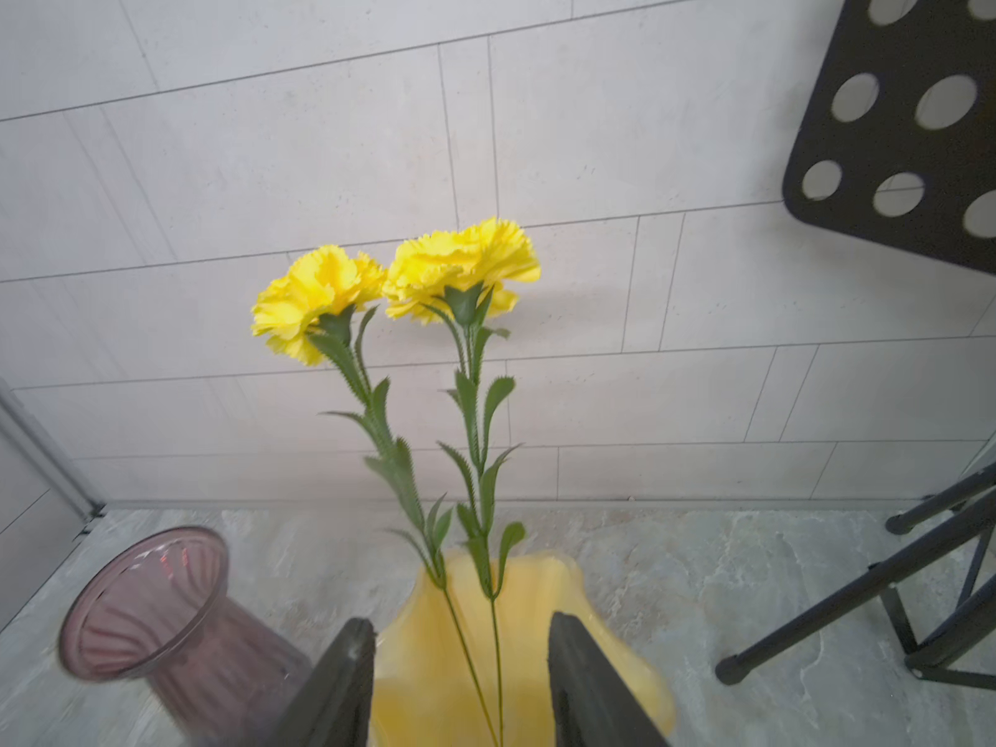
Prompt: From the camera's viewpoint, would 'go right of the bloom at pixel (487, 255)' be a good hint for finding the purple vase at pixel (155, 624)?
Response: no

Prompt: If a photographer sorted just the purple vase at pixel (155, 624) and the bloom into near and far layers, would the bloom go in the background or the foreground?
Response: the foreground

Prompt: Suppose a leash fixed at the camera lets a toy go as far as the purple vase at pixel (155, 624) at most. Could the toy get to the bloom?
Response: yes

Prompt: Is the purple vase at pixel (155, 624) closest to the right or left edge of the photo?
Response: left

